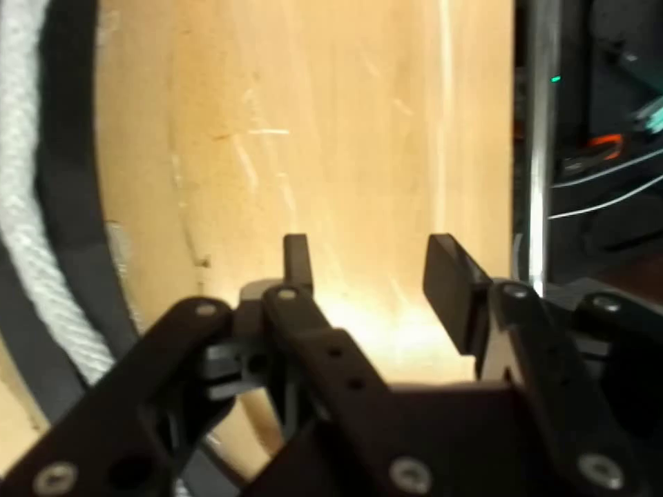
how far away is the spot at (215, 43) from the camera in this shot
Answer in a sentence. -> From where the picture was taken, the spot at (215, 43) is about 311 millimetres away.
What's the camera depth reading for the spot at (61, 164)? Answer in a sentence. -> The distance between the lens and the spot at (61, 164) is 233 millimetres.
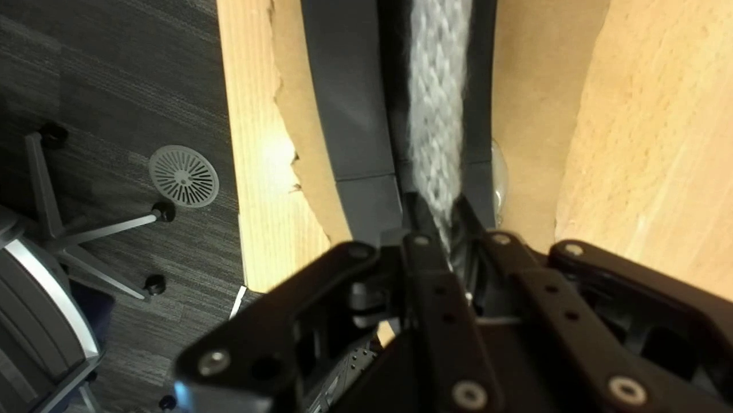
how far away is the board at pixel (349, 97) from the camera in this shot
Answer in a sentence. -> From where the picture was taken, the board at pixel (349, 97) is about 154 millimetres away.
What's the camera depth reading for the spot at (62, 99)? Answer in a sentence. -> The distance between the lens and the spot at (62, 99) is 1280 millimetres.
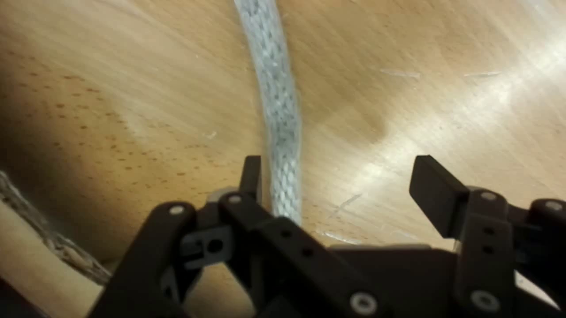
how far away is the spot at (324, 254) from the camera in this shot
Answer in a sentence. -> From where the picture was taken, the spot at (324, 254) is about 82 millimetres away.
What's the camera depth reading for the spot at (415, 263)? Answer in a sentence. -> The distance between the lens and the spot at (415, 263) is 89 millimetres.
